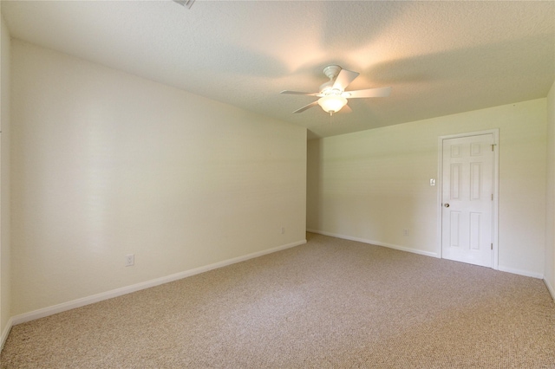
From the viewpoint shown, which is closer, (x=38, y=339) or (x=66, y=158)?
(x=38, y=339)

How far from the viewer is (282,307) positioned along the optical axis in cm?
226

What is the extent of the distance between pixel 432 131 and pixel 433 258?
2056mm

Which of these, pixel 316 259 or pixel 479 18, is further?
pixel 316 259

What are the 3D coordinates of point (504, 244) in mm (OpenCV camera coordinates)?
(3078, 818, 3209)

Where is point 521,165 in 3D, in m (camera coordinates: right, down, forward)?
(3.20, -0.24, 3.10)

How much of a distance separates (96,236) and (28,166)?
0.79 metres

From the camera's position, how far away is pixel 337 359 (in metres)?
1.57

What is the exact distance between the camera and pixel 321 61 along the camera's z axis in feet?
7.00

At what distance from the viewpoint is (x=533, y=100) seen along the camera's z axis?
3.02 meters

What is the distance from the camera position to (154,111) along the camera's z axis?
267 cm

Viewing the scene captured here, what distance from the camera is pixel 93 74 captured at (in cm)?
226

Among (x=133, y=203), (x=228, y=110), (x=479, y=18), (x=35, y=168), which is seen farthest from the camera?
(x=228, y=110)

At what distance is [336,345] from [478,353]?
953mm

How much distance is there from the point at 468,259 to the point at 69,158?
512cm

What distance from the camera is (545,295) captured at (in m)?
2.48

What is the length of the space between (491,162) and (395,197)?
141 centimetres

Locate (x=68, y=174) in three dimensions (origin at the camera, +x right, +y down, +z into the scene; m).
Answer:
(-1.89, -0.09, 2.14)

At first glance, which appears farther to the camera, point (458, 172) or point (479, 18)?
point (458, 172)

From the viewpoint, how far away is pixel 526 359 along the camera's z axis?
1.58 meters

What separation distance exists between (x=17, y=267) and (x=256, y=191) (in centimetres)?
261

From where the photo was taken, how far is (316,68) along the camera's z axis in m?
2.25

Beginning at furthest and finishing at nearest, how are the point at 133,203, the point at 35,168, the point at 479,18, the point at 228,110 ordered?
the point at 228,110 → the point at 133,203 → the point at 35,168 → the point at 479,18
